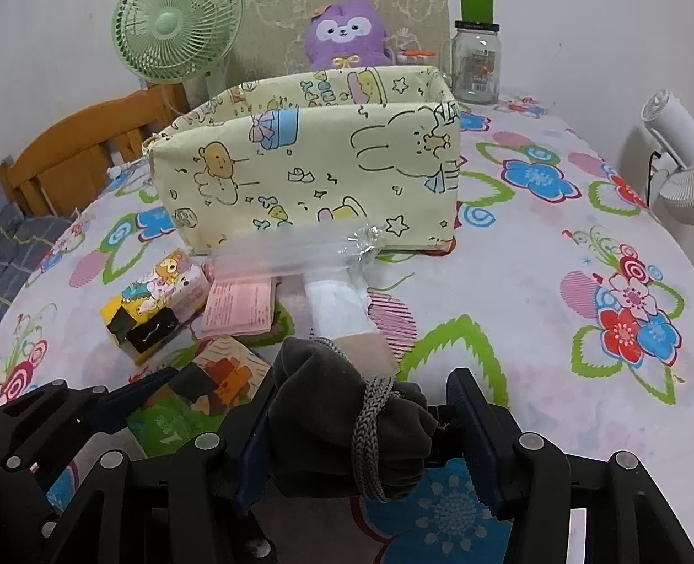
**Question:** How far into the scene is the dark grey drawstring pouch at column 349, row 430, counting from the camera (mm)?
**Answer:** 85mm

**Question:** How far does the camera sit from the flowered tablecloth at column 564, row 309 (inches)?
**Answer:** 6.7in

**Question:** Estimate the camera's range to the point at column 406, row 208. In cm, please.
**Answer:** 19.0cm

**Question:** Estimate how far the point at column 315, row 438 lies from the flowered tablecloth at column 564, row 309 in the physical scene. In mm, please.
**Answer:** 162mm

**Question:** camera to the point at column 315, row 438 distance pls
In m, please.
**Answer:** 0.085m

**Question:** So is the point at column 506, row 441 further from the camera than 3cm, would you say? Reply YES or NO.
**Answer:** YES

